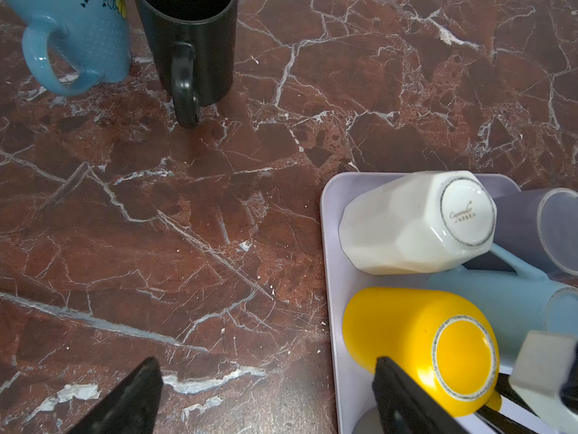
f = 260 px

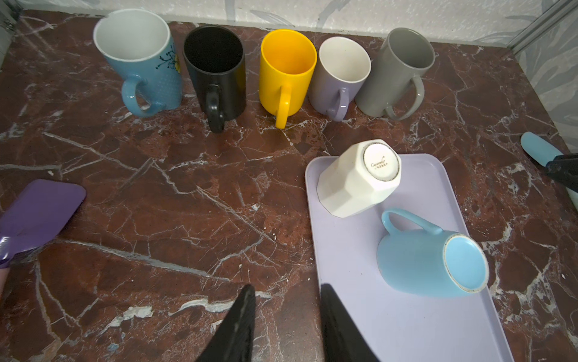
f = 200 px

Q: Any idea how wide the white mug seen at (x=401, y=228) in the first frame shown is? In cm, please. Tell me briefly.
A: Roughly 7.4cm.
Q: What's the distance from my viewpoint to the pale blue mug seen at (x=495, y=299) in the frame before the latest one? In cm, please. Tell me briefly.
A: Depth: 21.7cm.
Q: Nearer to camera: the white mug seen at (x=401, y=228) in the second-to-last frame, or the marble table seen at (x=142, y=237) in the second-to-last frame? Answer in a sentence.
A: That's the white mug.
